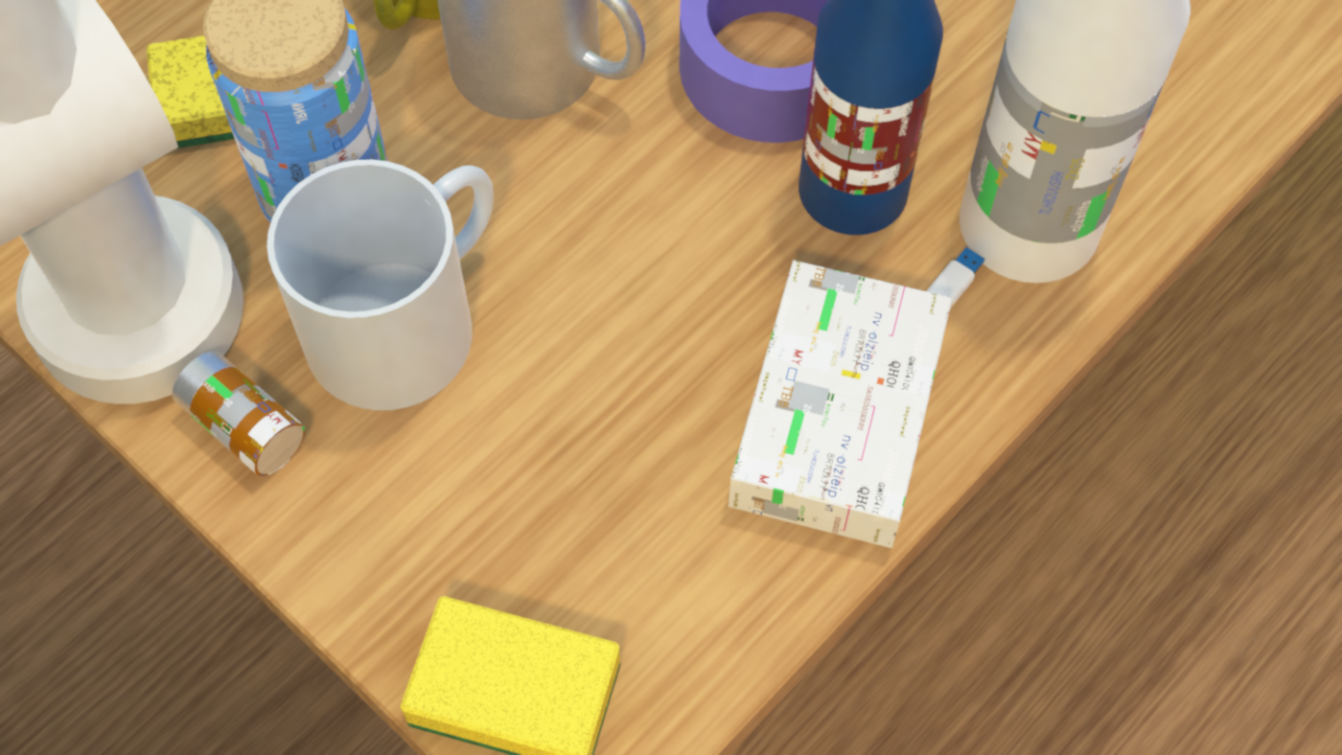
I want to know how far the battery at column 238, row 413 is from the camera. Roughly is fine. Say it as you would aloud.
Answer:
Eighty-eight centimetres
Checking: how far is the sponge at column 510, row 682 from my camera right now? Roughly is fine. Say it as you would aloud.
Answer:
Eighty-two centimetres
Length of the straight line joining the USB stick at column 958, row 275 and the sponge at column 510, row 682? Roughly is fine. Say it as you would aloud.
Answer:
Thirty-two centimetres
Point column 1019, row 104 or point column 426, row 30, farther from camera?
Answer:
Point column 426, row 30
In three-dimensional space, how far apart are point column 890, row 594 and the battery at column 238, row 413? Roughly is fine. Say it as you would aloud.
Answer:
One hundred eleven centimetres
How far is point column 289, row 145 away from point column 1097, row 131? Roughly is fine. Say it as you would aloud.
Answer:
Thirty-eight centimetres
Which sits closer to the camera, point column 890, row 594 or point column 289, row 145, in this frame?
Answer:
Point column 289, row 145
